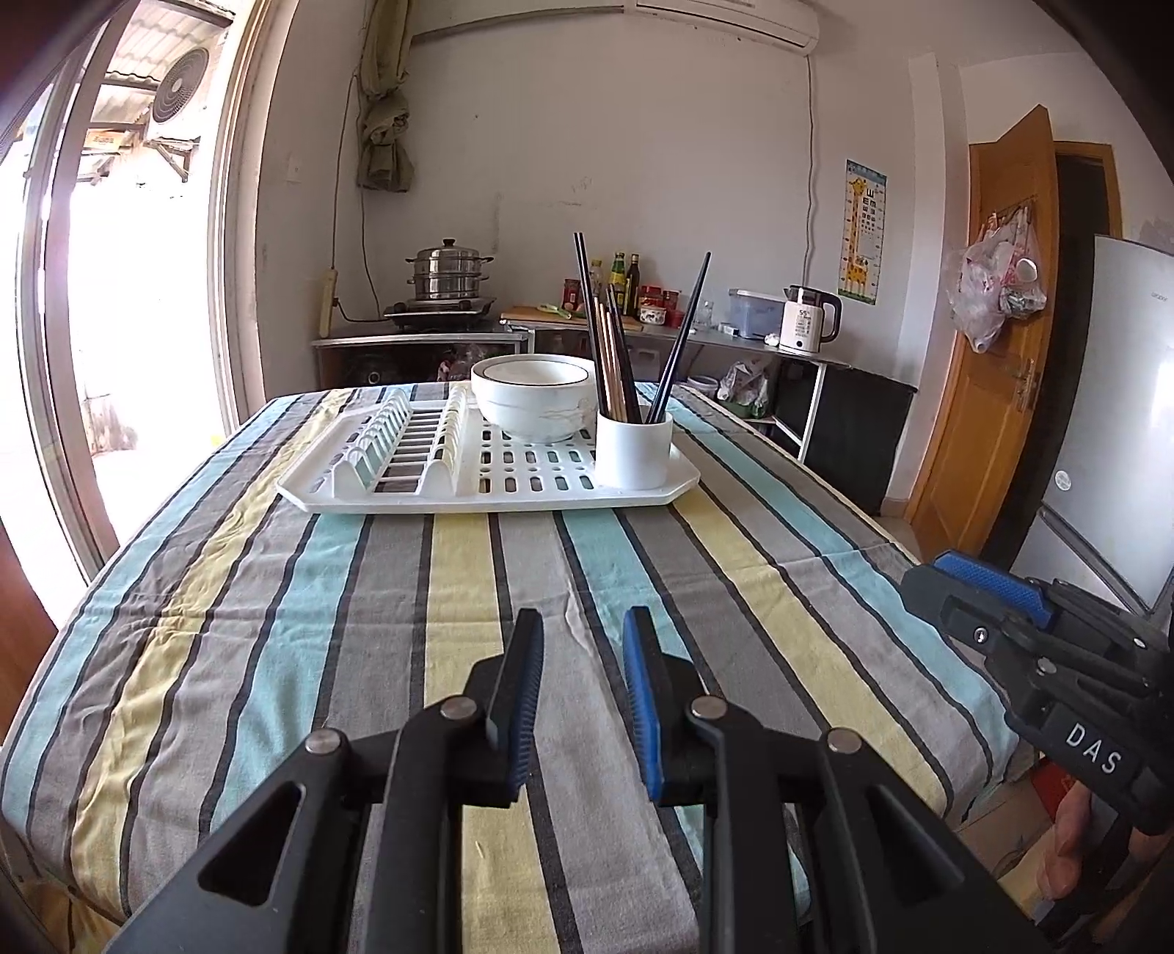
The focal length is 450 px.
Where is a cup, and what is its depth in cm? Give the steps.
Pixel: (629, 452)
Endpoints: (596, 451), (669, 452)
Apparent size = √((669 − 596)² + (452 − 451)²) = 73 px
True size ≈ 6.3 cm
Distance from the camera = focal length × true size / apparent size = 450 × 6.3 / 73 = 38.8 cm
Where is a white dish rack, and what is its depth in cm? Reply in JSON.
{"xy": [401, 455], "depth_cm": 43.2}
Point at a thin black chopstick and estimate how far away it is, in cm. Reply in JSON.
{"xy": [658, 409], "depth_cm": 40.1}
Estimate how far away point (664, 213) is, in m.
1.478
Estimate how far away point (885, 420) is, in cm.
167.5
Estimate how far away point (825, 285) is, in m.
1.593
